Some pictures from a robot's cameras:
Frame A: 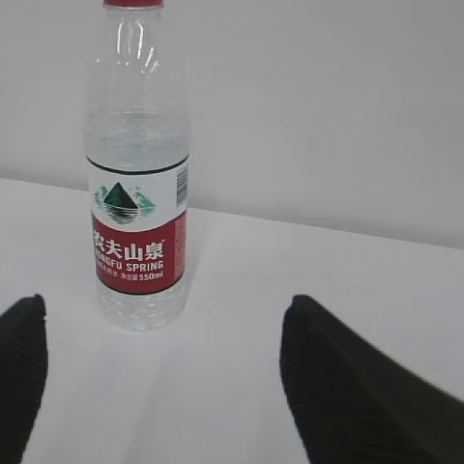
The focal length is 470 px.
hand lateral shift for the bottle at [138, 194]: left: 0.010 m
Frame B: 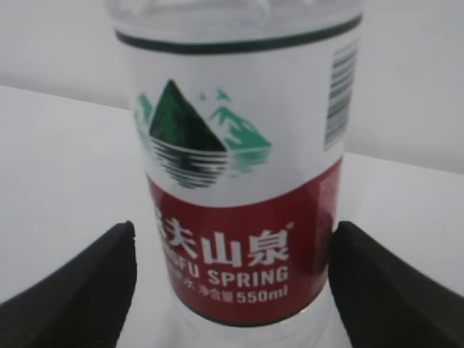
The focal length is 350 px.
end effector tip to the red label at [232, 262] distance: 0.021 m
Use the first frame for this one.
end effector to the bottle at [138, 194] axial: 0.152 m
